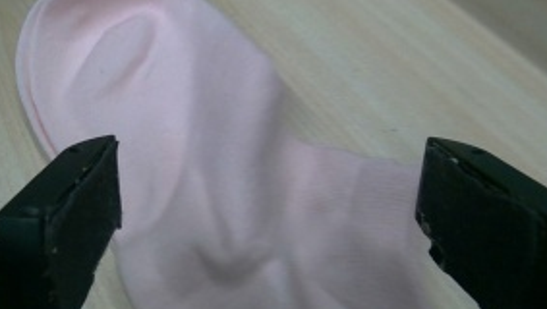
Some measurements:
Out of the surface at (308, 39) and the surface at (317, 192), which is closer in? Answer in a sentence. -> Of the surface at (308, 39) and the surface at (317, 192), the lower depth value goes to the surface at (317, 192).
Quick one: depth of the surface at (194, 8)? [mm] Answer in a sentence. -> The surface at (194, 8) has a depth from the camera of 173 mm.
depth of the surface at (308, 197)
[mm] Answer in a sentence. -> The camera sees the surface at (308, 197) at a depth of 145 mm.
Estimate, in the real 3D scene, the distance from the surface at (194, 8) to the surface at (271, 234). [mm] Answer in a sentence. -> Measured point to point, the surface at (194, 8) and the surface at (271, 234) are 100 mm apart.
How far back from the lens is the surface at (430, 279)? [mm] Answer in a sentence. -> The camera is separated from the surface at (430, 279) by 136 mm.
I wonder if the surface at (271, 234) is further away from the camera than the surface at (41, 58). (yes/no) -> no
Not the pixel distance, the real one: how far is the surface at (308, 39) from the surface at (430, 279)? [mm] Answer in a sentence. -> The direct distance between the surface at (308, 39) and the surface at (430, 279) works out to 96 mm.
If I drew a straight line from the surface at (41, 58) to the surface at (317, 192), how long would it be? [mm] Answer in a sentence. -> The Euclidean distance from the surface at (41, 58) to the surface at (317, 192) measures 125 mm.
